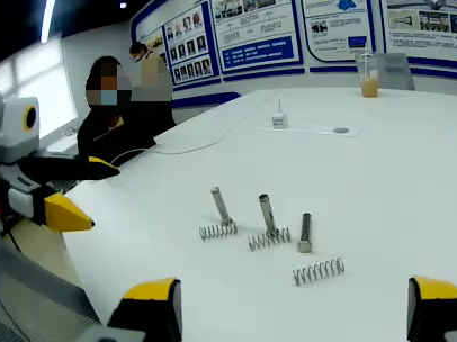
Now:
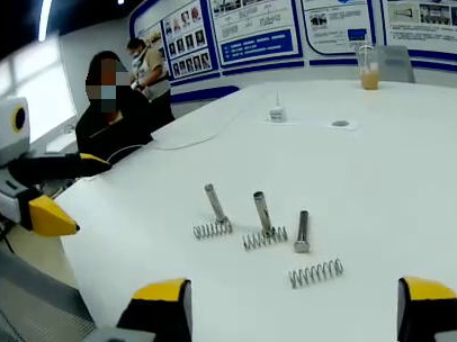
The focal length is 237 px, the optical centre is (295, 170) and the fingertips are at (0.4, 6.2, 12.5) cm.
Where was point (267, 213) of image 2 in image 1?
[271, 215]
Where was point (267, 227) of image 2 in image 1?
[271, 229]
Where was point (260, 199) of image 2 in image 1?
[265, 201]
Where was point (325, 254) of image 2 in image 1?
[327, 254]
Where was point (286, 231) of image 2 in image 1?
[289, 232]
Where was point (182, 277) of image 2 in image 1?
[173, 277]
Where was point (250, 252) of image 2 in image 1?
[254, 252]
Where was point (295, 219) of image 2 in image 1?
[298, 221]
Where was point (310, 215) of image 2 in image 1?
[313, 218]
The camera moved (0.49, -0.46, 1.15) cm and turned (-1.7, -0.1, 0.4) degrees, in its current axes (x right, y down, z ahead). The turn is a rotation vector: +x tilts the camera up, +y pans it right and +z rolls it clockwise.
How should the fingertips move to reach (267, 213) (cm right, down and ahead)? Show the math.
In image 1: (271, 215)
Lens distortion: small
Without the rotation = (271, 215) rotated by (1.7, 0.1, -0.4) degrees = (272, 208)
Parallax in x = 272 - 267 = 5 px, too small to triangulate
Depth: about 26.3 cm
Right of the camera = (x - centre x) * depth / focal length = (267 - 295) * 26.3 / 237 = -3.1 cm
Down from the camera = (y - centre y) * depth / focal length = (213 - 170) * 26.3 / 237 = 4.8 cm
Offset = (right, down, depth) - fingertips = (-3.1, 4.8, 26.3) - (0.4, 6.2, 12.5) = (-3.5, -1.4, 13.8) cm
Between the fingers? no
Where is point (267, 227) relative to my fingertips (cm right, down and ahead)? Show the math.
In image 1: (271, 229)
Lens distortion: small
Without the rotation = (271, 229) rotated by (1.7, 0.1, -0.4) degrees = (272, 222)
Parallax in x = 272 - 267 = 5 px, too small to triangulate
Depth: about 27.1 cm
Right of the camera: about -3.3 cm
Down from the camera: about 6.8 cm
Offset = (right, down, depth) - fingertips = (-3.3, 6.8, 27.1) - (0.4, 6.2, 12.5) = (-3.7, 0.6, 14.6) cm
Between the fingers? no
